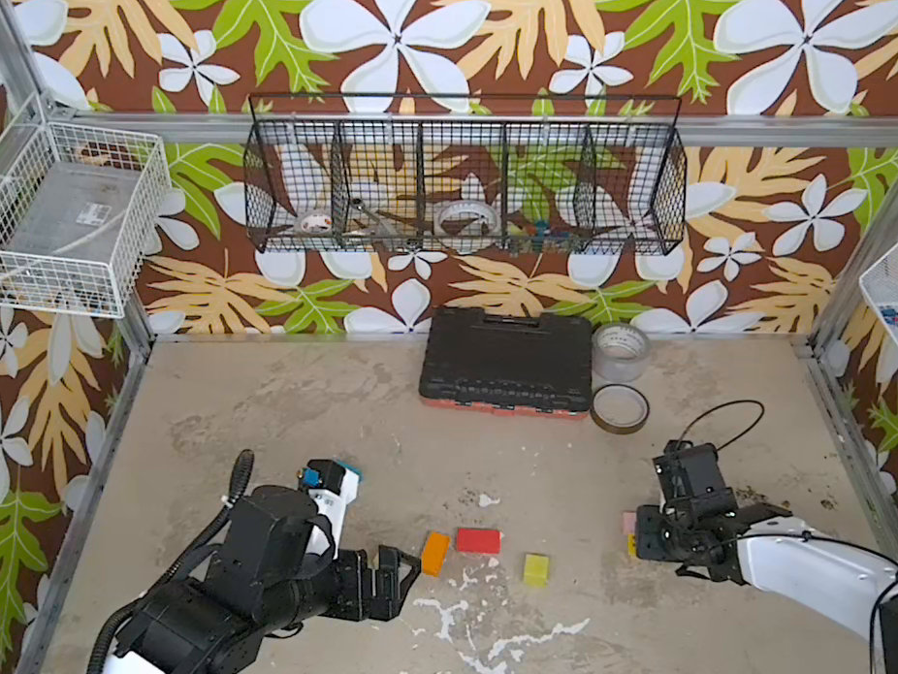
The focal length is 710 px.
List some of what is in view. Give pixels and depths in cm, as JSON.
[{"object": "clear glass jar", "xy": [618, 351], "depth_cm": 120.2}, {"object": "white tape roll in basket", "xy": [457, 215], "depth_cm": 100.2}, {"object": "white wire basket", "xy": [64, 215], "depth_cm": 87.8}, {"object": "black tool case", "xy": [474, 359], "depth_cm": 114.9}, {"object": "brown tape roll", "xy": [616, 408], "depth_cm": 112.0}, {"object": "black wire basket", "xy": [365, 172], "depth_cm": 99.1}]
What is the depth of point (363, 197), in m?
1.010
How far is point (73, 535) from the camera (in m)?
1.046
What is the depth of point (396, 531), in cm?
99.2
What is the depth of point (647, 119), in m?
0.940
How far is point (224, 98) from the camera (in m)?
0.932
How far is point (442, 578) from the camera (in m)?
0.947
